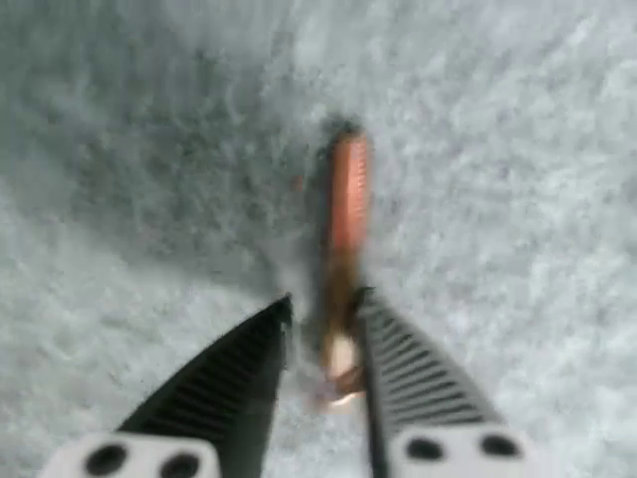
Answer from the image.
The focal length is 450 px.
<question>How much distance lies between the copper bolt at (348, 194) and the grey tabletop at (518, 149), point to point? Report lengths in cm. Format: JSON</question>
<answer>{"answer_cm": 4.3}</answer>
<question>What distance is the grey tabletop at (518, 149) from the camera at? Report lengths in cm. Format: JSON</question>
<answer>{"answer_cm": 11.1}</answer>
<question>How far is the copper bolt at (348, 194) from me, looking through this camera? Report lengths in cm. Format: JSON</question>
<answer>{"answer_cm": 11.0}</answer>
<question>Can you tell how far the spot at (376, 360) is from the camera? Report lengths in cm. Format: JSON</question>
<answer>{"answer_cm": 9.8}</answer>
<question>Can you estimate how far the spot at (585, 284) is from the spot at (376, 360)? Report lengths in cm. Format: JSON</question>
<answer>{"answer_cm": 6.8}</answer>
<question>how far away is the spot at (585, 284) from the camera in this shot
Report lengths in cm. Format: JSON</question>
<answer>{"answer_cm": 12.5}</answer>
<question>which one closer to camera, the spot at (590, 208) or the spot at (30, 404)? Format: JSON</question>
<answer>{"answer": "spot at (590, 208)"}</answer>
